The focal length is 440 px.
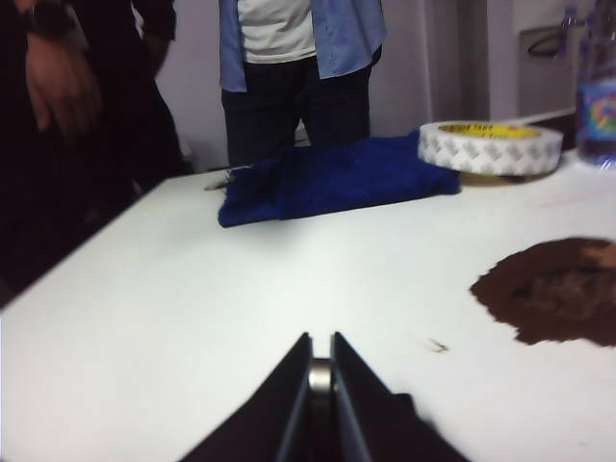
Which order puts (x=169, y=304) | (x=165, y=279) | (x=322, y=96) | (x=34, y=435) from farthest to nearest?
(x=322, y=96) > (x=165, y=279) > (x=169, y=304) > (x=34, y=435)

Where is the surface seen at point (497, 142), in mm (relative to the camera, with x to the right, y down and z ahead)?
(134, -63, 320)

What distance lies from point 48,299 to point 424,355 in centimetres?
26.3

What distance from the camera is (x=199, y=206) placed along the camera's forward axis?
44.4cm

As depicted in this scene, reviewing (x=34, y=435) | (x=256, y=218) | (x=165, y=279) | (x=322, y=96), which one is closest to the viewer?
(x=34, y=435)

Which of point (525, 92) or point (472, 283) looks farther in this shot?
point (525, 92)

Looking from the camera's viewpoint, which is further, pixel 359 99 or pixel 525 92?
pixel 525 92

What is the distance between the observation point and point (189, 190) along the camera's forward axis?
0.51 meters

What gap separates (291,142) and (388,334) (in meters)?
1.08

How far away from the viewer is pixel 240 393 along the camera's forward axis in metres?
0.18

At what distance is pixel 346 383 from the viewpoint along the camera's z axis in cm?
7.0

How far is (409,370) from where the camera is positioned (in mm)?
179

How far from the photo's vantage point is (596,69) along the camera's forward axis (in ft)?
1.06

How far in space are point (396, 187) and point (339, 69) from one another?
78.1 cm

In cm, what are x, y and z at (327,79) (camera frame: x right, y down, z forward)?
(3.5, -36.8, 107.1)

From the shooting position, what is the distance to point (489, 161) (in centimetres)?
32.5

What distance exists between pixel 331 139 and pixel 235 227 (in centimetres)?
83.5

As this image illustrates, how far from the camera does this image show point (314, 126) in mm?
1163

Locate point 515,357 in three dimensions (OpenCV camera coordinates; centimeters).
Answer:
(8.1, 5.1, 17.7)

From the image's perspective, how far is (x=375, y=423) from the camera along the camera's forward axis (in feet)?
0.19

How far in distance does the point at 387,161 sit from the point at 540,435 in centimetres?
28.1

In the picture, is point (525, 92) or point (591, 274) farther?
point (525, 92)

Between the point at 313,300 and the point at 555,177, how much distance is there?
0.738 feet
